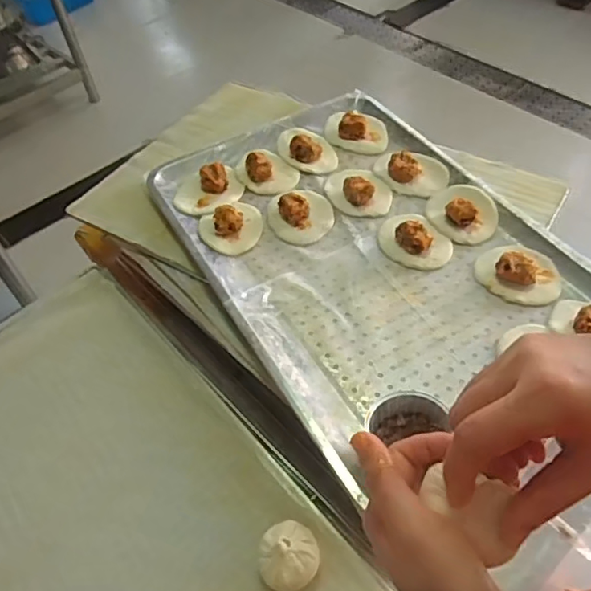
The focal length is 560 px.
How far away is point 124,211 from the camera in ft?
2.550

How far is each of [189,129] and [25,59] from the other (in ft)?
5.357

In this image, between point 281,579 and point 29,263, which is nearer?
point 281,579

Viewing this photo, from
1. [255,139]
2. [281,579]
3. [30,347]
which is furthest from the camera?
[255,139]

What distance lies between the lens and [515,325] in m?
0.637

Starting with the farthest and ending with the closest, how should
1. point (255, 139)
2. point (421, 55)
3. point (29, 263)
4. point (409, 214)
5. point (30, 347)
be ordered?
point (421, 55) → point (29, 263) → point (255, 139) → point (409, 214) → point (30, 347)

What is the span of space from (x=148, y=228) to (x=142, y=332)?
0.145 metres

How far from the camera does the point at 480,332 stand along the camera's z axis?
63.2cm

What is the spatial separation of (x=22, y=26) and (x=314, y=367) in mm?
2082

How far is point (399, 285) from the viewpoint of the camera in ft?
2.212

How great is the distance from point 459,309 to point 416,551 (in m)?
0.428

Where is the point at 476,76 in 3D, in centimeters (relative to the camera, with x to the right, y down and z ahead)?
(76.0, -92.0, 234.1)

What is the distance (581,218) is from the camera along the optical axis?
6.133 feet

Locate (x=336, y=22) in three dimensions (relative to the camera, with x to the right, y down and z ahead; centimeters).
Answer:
(18.5, -122.2, 249.3)

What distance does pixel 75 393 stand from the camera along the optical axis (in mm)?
672

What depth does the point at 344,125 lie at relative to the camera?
827 mm

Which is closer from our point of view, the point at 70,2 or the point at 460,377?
the point at 460,377

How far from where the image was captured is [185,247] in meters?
0.712

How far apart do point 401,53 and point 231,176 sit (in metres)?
1.949

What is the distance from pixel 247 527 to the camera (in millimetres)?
549

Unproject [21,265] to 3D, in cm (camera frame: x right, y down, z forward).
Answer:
(-83.2, -9.2, 169.0)

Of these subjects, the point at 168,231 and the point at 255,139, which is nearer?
the point at 168,231

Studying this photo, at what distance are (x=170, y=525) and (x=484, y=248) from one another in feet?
1.596
